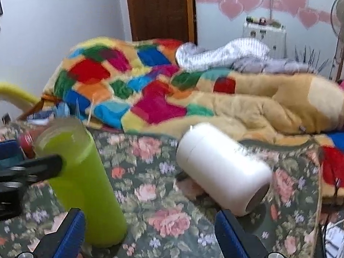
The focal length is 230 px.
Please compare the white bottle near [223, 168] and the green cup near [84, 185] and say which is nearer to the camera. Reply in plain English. The green cup is nearer.
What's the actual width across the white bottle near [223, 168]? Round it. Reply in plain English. Around 8 centimetres across.
